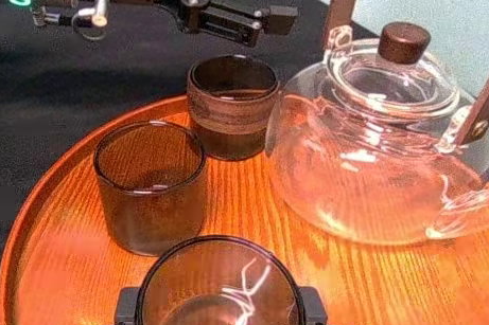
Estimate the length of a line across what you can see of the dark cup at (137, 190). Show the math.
Real span ≈ 6.1 cm
Endpoints: (101, 198), (205, 177)
Span in pixels = √((205 - 101)² + (198 - 177)²) = 106 px
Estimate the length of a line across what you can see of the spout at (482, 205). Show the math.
Real span ≈ 2.1 cm
Endpoints: (478, 191), (488, 227)
Span in pixels = √((488 - 478)² + (227 - 191)²) = 37 px
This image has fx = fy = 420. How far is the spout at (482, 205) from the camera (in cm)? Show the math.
Distance from the camera = focal length · real span / span in pixels = 420 · 2.1 / 37 = 23.8 cm
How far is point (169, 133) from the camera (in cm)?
27.3
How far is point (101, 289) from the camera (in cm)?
24.4
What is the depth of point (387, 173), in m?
0.23
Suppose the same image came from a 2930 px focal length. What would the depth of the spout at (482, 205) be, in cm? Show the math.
Distance from the camera = focal length · real span / span in pixels = 2930 · 2.1 / 37 = 166.3 cm
